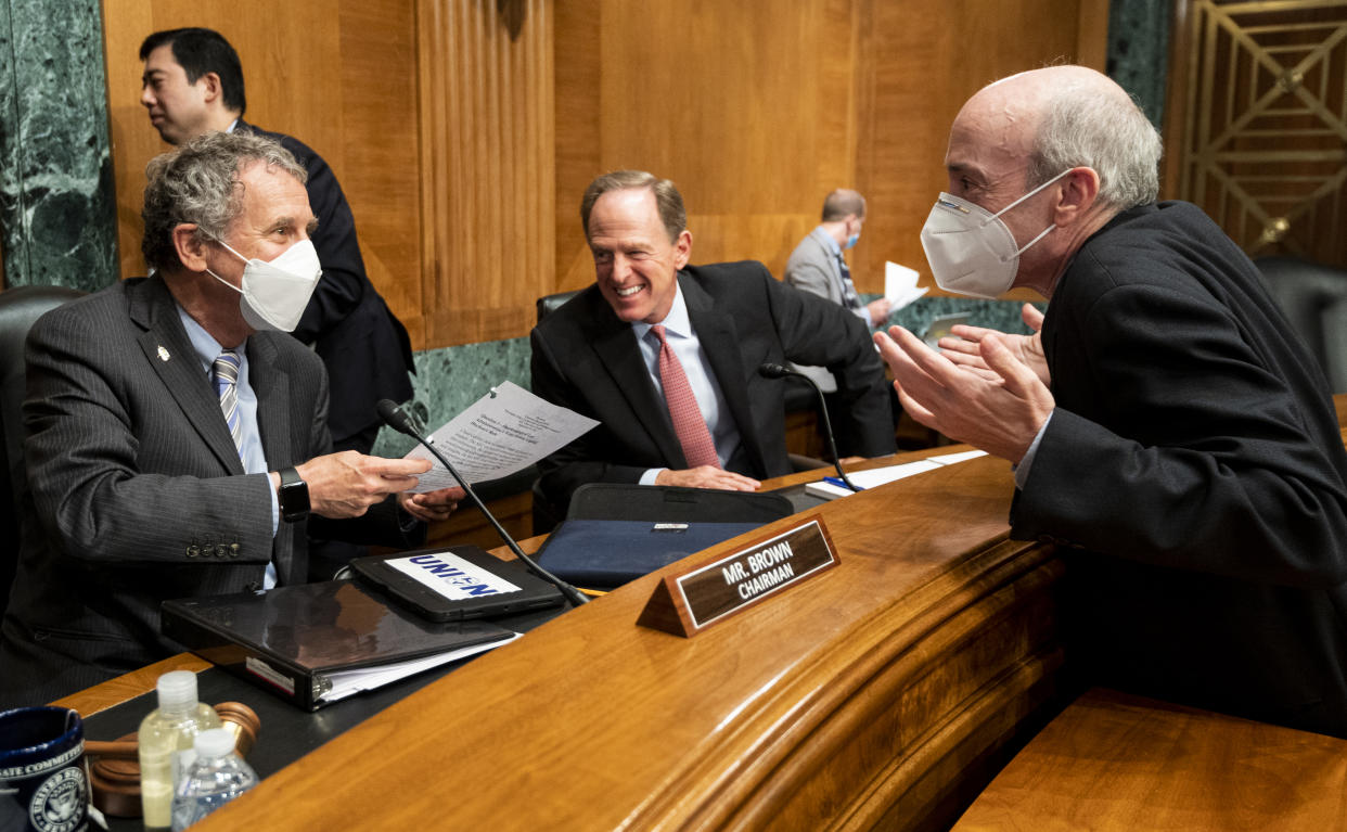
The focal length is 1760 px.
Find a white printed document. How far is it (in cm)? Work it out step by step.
Location: (499, 436)
Edge pixels: (406, 458), (586, 417)
Span in pixels = √((586 − 406)² + (458 − 417)²) = 185 px
True span ≈ 25.5 cm
Depth = focal length × true span ÷ span in pixels = 1760 × 25.5 ÷ 185 = 242.6 cm
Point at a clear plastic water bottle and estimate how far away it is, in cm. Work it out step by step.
Location: (170, 743)
Edge pixels: (149, 828), (188, 670)
Span in pixels = √((188 − 149)² + (828 − 670)²) = 163 px
True span ≈ 14.7 cm
Depth = focal length × true span ÷ span in pixels = 1760 × 14.7 ÷ 163 = 158.7 cm
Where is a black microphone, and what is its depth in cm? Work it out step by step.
Location: (415, 434)
Edge pixels: (380, 398), (577, 606)
Span in pixels = √((577 − 380)² + (606 − 398)²) = 286 px
True span ≈ 36.1 cm
Depth = focal length × true span ÷ span in pixels = 1760 × 36.1 ÷ 286 = 222.2 cm
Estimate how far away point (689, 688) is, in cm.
157.8
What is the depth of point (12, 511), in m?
2.534
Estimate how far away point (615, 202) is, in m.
3.261
